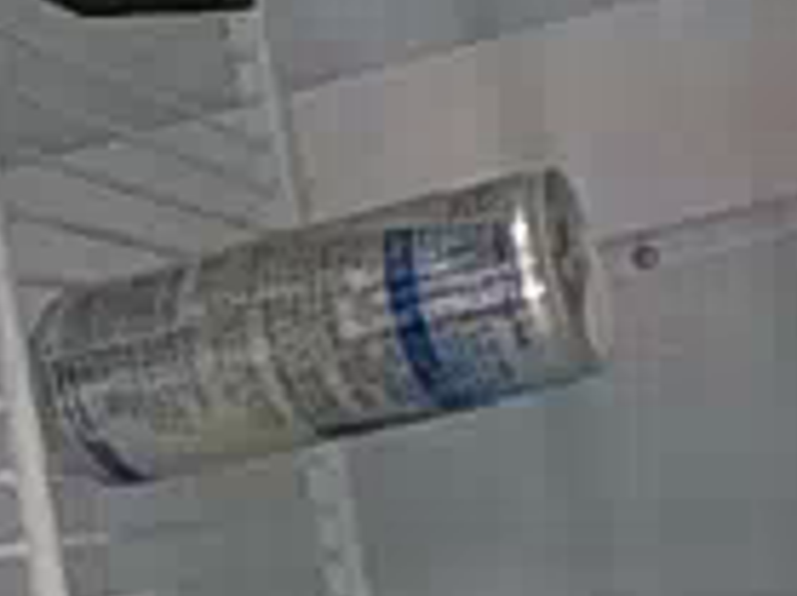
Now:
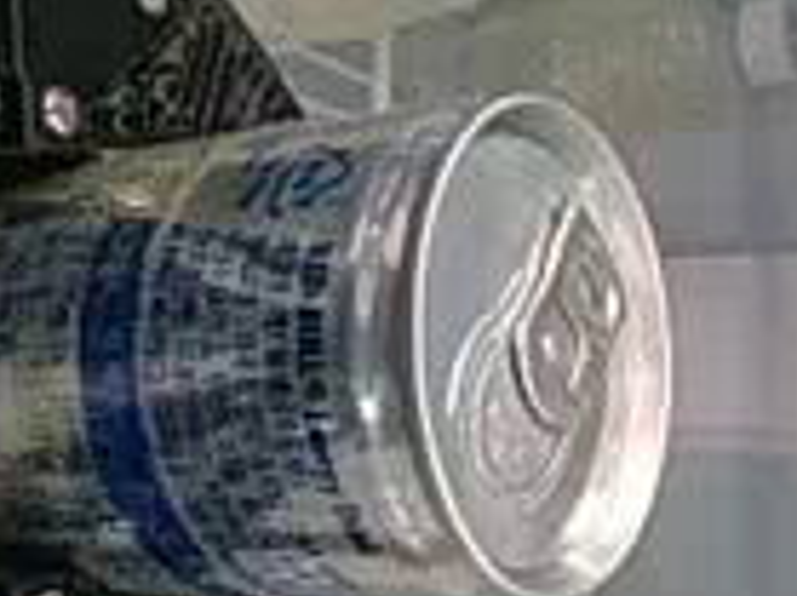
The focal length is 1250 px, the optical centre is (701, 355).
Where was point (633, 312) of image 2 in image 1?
moved
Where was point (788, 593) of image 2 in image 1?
[599, 453]
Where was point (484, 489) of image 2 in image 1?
moved
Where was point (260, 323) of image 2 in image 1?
moved
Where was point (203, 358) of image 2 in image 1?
moved
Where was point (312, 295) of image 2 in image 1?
moved
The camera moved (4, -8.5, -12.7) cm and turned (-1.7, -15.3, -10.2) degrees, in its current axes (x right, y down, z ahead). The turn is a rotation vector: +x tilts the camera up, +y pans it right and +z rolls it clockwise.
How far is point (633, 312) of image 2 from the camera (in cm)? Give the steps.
Match in image 1: it moved, so can't triangulate
Depth ≈ 14.9 cm
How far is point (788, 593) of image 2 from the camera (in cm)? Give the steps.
Match in image 1: (599, 453)
Lens distortion: small
Corrected for the turn = (599, 453) rotated by (1.7, 15.3, 10.2) degrees = (921, 427)
Parallax in y = 427 - 593 = -166 px
Pixels from centre = 427 - 355 = 72 px
Depth = (focal length * move down - pixels from centre * move ahead) / parallax = (1250 * (-8.5) - 72 * (-12.7)) / (-166) = (-10625 - (-914.4)) / (-166) = -9710.6 / (-166) = 58.5 cm
